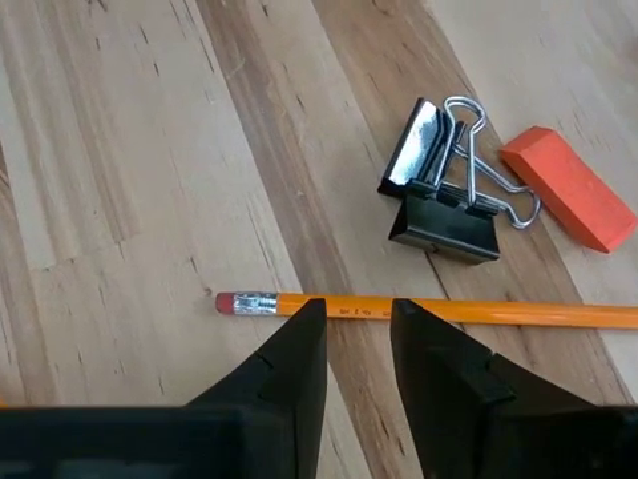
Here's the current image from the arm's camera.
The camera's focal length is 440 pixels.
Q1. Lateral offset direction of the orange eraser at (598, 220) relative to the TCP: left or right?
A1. Right

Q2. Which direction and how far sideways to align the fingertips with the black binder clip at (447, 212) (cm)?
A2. 3 cm to the right

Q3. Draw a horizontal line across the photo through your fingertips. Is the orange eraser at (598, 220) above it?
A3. Yes

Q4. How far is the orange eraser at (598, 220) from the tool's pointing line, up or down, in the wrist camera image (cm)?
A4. 1 cm up

